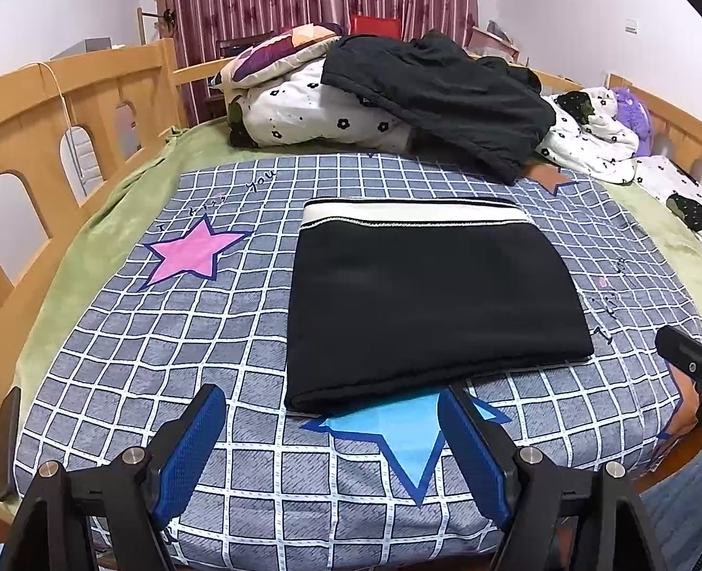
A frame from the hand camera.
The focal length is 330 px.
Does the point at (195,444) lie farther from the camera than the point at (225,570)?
No
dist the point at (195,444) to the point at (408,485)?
Somewhere around 7.4 inches.
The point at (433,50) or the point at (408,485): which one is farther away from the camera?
The point at (433,50), by depth.
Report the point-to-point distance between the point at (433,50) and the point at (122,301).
Best guess: 31.2 inches.
